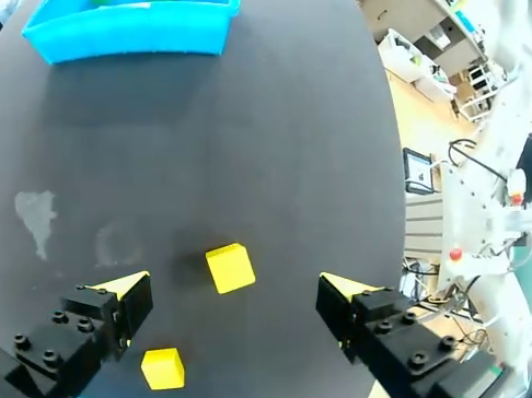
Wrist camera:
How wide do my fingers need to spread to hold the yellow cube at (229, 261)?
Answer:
around 30 mm
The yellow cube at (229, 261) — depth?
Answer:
around 166 mm
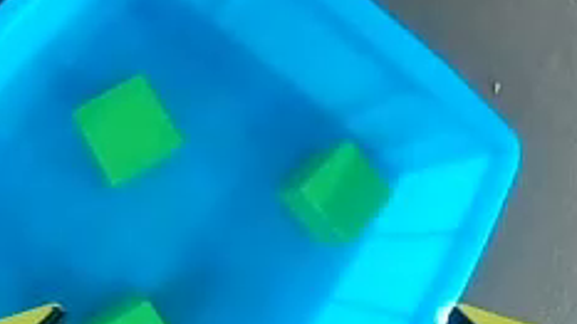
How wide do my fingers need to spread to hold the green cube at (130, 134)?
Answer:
around 29 mm
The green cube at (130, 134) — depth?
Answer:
around 173 mm
